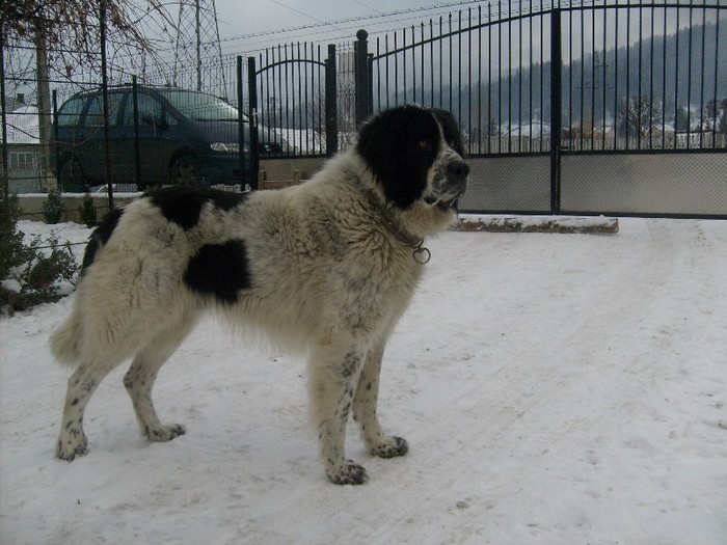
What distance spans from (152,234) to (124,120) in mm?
10459

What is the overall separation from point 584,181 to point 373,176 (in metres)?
6.96

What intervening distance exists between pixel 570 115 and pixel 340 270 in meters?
7.54

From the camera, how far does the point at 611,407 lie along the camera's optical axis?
420cm

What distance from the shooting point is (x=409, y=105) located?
12.2ft

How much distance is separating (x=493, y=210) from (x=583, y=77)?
2298mm

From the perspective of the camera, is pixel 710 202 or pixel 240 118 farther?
pixel 240 118

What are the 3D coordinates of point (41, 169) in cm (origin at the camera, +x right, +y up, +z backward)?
(-754, 240, -1606)

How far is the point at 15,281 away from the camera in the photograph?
22.8ft

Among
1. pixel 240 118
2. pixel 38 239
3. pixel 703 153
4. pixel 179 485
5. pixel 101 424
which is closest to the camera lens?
pixel 179 485

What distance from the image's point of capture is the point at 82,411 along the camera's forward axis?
3.75m

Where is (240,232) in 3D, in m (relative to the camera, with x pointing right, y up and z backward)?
(-0.66, 0.22, -3.71)

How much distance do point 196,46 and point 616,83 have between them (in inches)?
238

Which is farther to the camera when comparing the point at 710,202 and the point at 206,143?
the point at 206,143

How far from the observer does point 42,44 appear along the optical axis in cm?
480

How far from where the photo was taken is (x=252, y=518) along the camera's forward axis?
307 centimetres

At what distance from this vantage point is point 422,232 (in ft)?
12.4

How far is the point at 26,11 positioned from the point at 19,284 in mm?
4083

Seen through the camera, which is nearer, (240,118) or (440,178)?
(440,178)

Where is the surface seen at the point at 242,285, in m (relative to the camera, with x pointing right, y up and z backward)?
(-0.65, -0.07, -3.70)

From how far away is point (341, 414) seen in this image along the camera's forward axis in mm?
3502

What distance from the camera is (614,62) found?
33.1 ft

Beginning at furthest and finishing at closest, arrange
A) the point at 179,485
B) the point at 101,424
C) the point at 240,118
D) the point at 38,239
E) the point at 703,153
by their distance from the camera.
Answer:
the point at 240,118, the point at 703,153, the point at 38,239, the point at 101,424, the point at 179,485
